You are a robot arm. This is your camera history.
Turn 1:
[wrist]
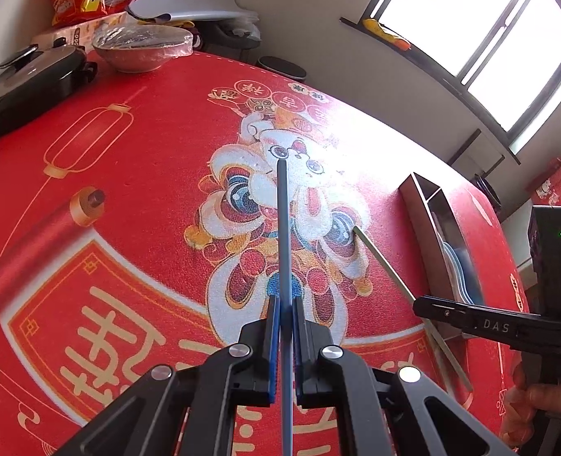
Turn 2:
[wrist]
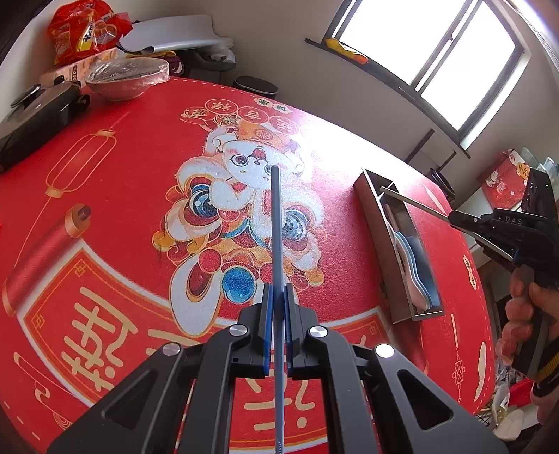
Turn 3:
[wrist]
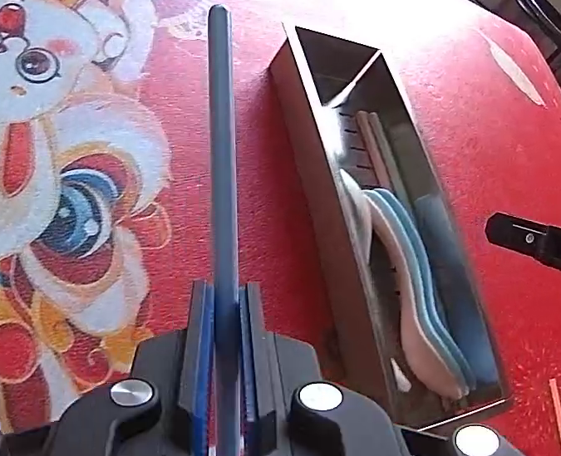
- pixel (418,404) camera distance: 11.3 in.
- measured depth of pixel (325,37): 14.2 in.
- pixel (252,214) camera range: 11.8 in.
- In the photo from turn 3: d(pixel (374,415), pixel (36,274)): 7.5 in.
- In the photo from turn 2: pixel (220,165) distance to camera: 11.8 in.
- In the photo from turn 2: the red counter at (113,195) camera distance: 8.1 in.
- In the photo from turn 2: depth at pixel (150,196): 8.9 in.
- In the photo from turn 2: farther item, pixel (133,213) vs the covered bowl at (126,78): The covered bowl at (126,78).
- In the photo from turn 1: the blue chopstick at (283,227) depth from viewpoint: 5.5 in.
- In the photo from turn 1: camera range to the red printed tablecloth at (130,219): 8.0 in.
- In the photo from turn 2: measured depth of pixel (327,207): 13.0 in.
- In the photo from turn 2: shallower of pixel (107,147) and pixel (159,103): Pixel (107,147).
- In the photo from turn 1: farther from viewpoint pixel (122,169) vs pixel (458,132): Pixel (458,132).
